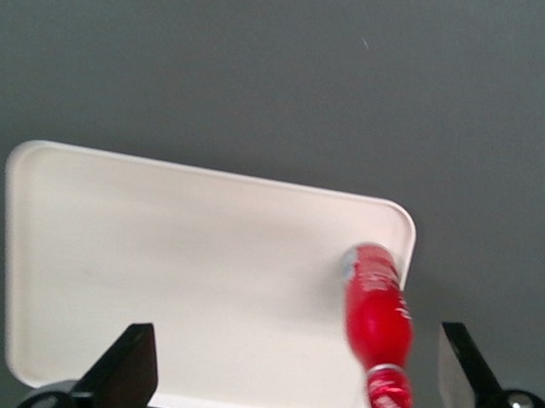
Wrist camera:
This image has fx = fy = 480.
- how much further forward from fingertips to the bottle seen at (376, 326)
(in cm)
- 17.6 centimetres.
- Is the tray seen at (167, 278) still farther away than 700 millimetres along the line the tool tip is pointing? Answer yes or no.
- No.
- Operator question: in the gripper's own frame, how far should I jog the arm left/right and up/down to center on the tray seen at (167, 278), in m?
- Left by 0.144 metres / down by 0.097 metres.
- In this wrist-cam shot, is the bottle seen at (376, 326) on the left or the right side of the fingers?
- Right.
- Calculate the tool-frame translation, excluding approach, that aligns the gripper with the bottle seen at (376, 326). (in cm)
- Right by 4.6 centimetres / down by 8.3 centimetres.
